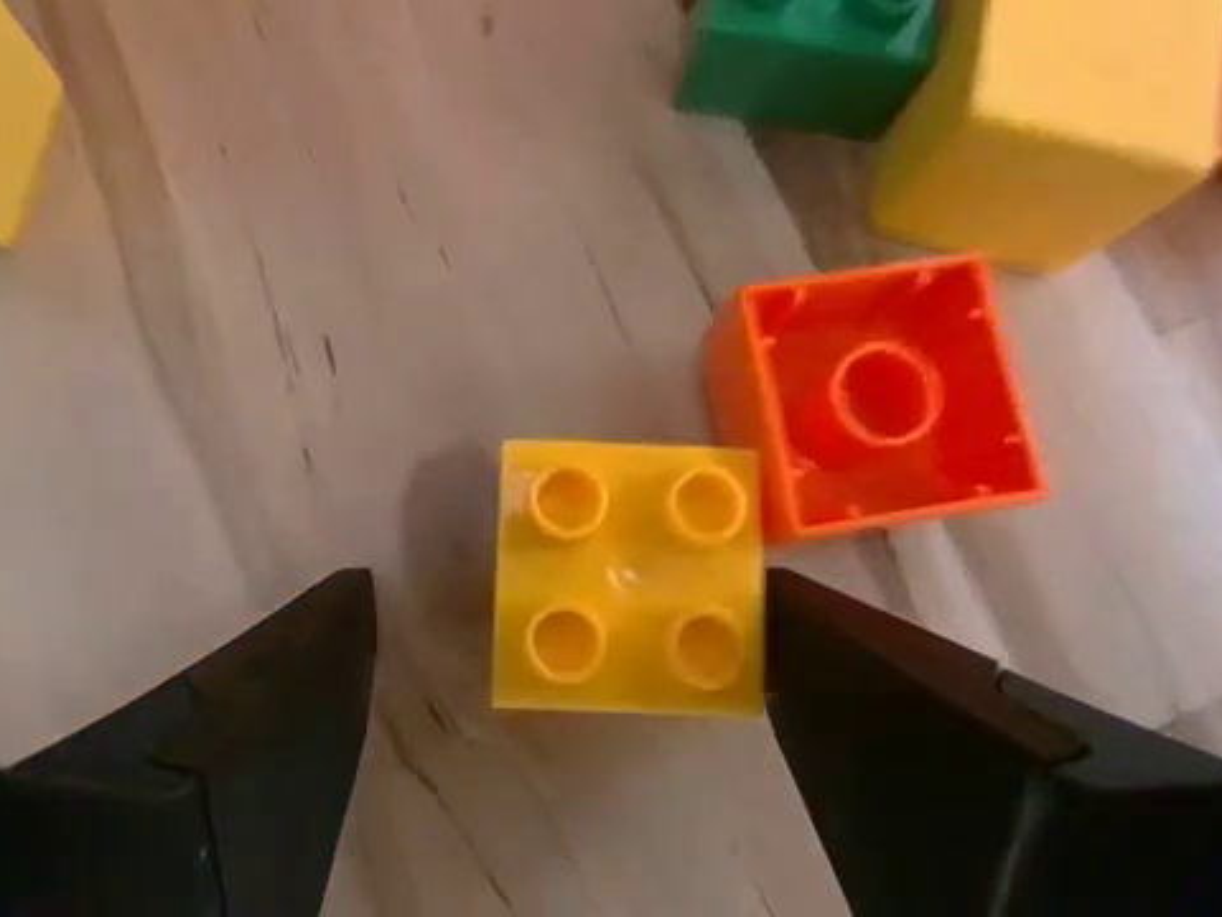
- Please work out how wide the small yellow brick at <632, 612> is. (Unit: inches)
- 1.2 inches wide.
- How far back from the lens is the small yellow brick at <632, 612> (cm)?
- It's about 9.7 centimeters away.
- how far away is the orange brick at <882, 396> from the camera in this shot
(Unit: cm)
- 10.6 centimeters or so.
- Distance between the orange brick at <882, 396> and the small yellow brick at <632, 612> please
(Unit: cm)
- Looks like 4.3 centimeters.
